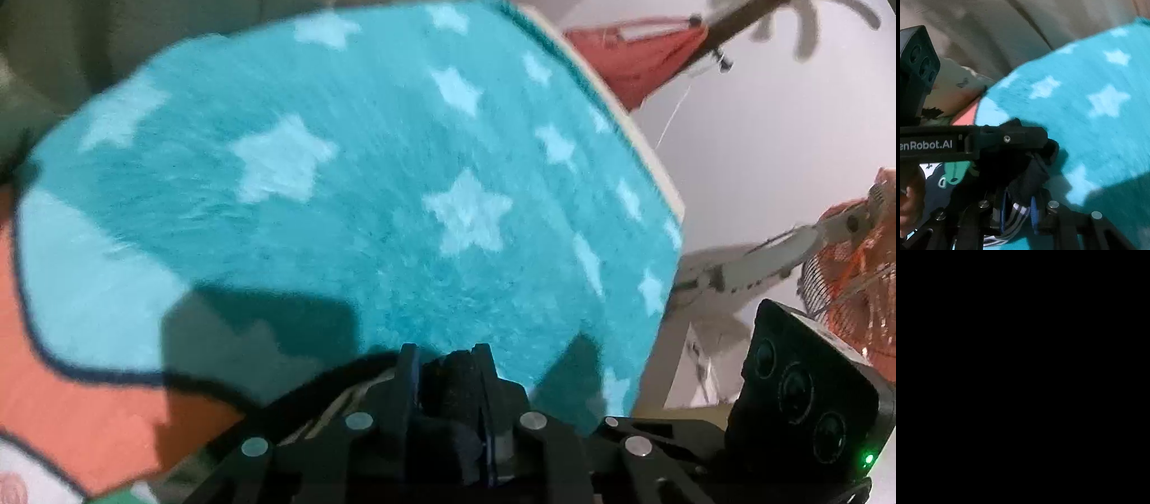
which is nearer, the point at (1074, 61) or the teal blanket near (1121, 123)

Between the point at (1074, 61) and the teal blanket near (1121, 123), the one more in the foreground is the teal blanket near (1121, 123).

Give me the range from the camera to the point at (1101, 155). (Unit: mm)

The scene depth at the point at (1101, 155) is 121 mm.

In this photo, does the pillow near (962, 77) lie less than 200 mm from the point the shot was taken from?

No

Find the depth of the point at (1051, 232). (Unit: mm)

The range from the camera to the point at (1051, 232) is 60 mm.

